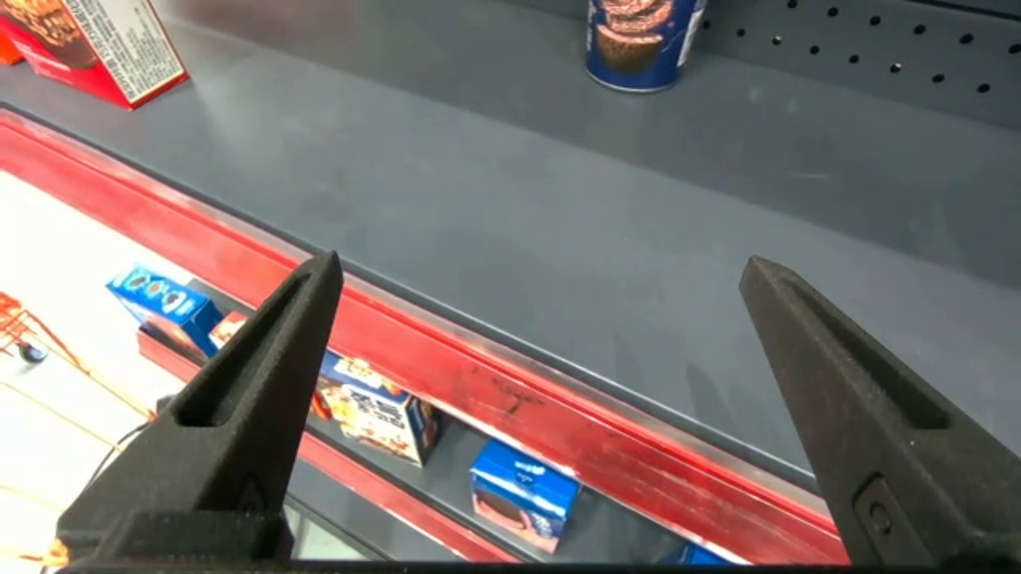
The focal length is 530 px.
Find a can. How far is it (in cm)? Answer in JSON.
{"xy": [640, 39], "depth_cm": 33.9}
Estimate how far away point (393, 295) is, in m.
0.269
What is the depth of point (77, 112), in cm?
33.6
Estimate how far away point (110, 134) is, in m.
0.326
